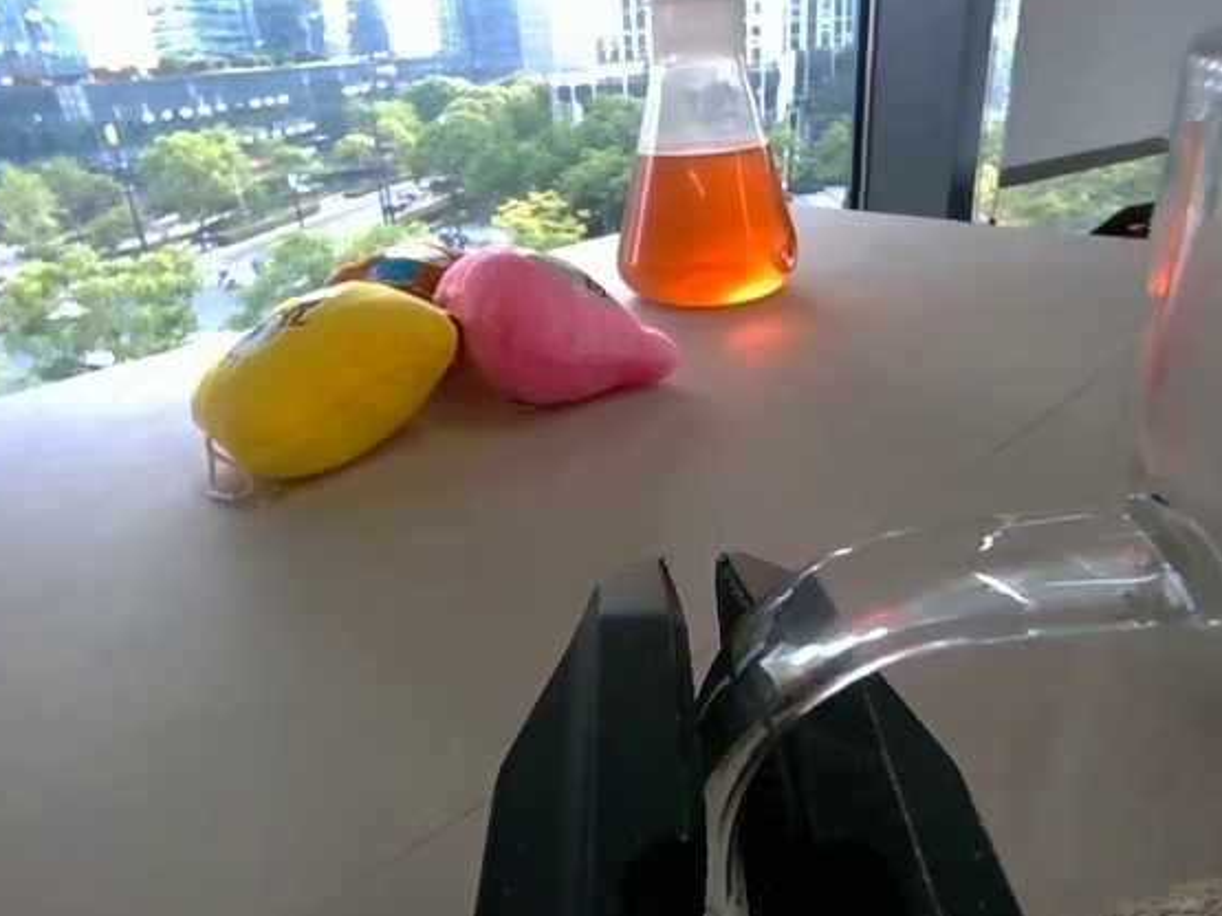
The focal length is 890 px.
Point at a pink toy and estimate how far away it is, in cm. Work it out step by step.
Pixel: (549, 337)
Endpoints: (454, 266), (613, 387)
Size in the image = sqrt((613 - 454)**2 + (387 - 266)**2) = 200 px
True size ~ 7.9 cm
Distance = focal length * true size / size in the image = 890 * 7.9 / 200 = 35.2 cm
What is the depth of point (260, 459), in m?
0.302
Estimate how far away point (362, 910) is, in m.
0.148
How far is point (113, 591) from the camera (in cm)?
25.7
